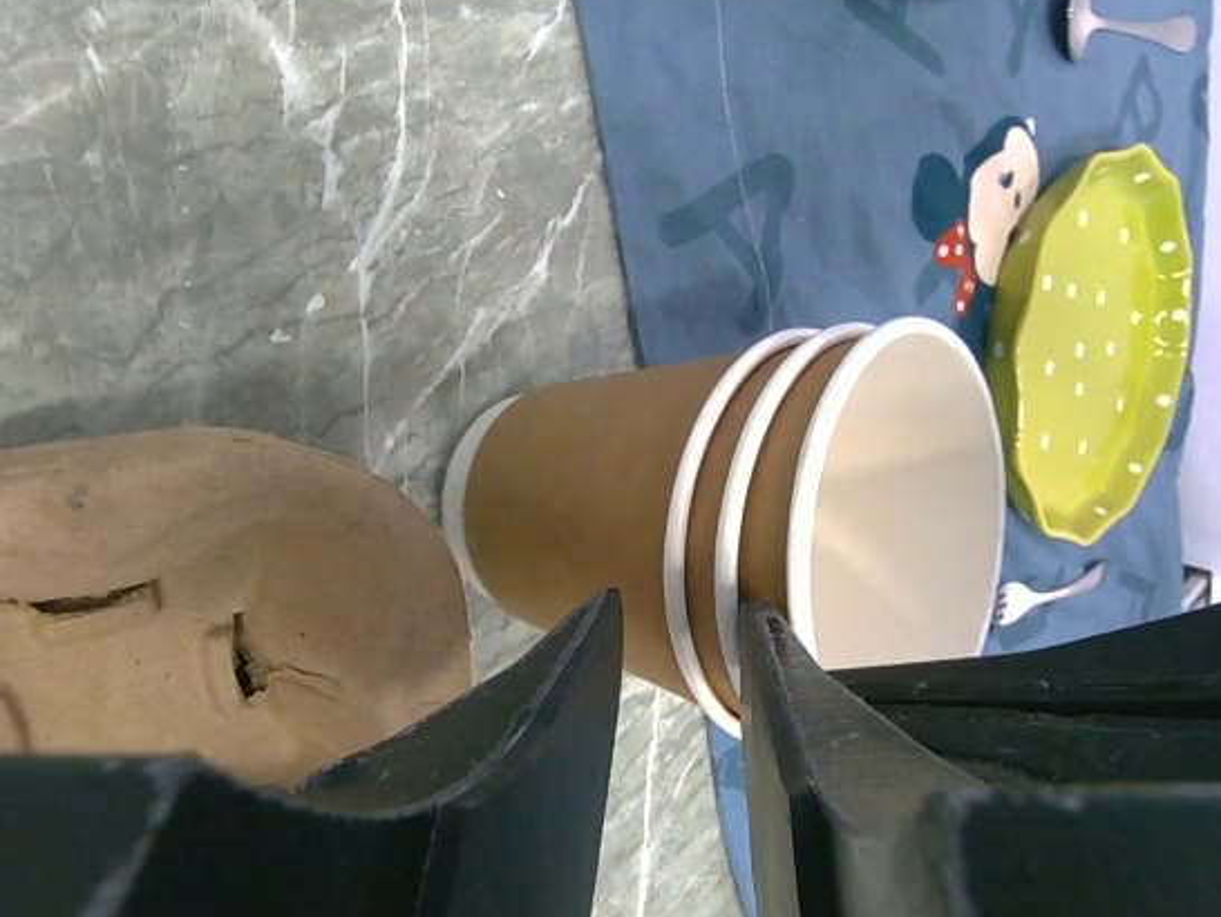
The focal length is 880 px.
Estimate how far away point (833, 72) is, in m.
0.291
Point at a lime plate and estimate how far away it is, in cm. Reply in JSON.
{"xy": [1090, 323], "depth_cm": 44.3}
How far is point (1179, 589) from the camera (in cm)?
62.0
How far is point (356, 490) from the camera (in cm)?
14.7
